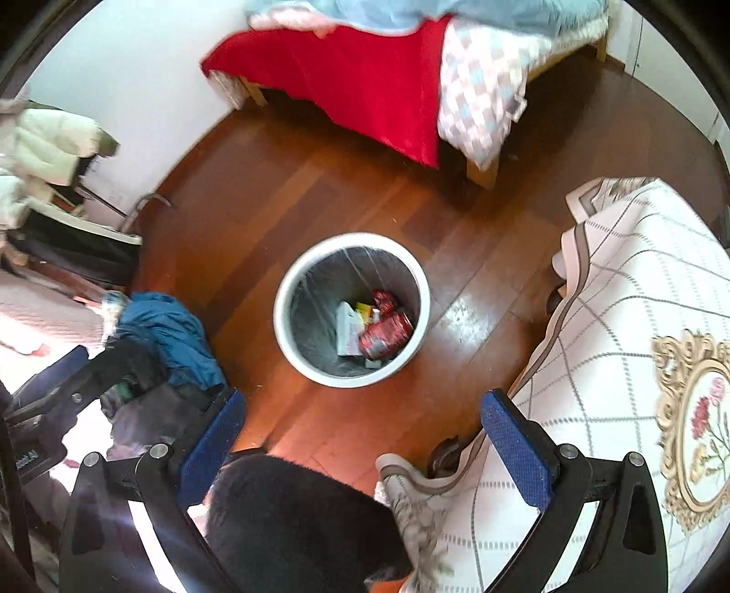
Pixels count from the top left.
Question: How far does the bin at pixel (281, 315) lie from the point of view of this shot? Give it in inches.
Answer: The depth is 17.8 inches.

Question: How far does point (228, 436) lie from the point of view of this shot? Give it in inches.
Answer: The depth is 3.5 inches.

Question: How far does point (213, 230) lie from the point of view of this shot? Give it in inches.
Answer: The depth is 38.5 inches.

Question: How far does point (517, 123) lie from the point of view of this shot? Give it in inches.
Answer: The depth is 29.9 inches.

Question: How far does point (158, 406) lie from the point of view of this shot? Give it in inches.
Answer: The depth is 19.1 inches.

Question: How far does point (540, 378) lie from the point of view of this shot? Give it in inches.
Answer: The depth is 10.4 inches.

